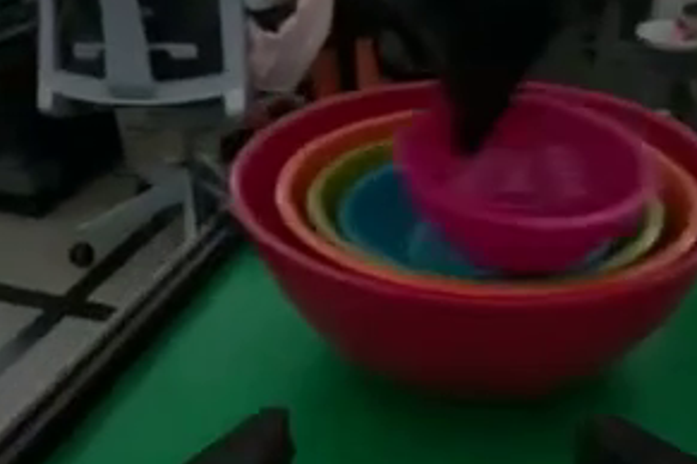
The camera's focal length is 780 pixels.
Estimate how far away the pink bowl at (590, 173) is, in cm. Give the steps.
Actual size: about 12.2 cm
Edges: (414, 201), (653, 166)
Size in pixels = sqrt((653 - 414)^2 + (201 - 166)^2) = 242 px
Depth = focal length * actual size / size in pixels = 780 * 12.2 / 242 = 39.3 cm
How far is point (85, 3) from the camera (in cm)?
176.9
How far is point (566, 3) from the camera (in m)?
0.352
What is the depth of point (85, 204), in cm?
246.0
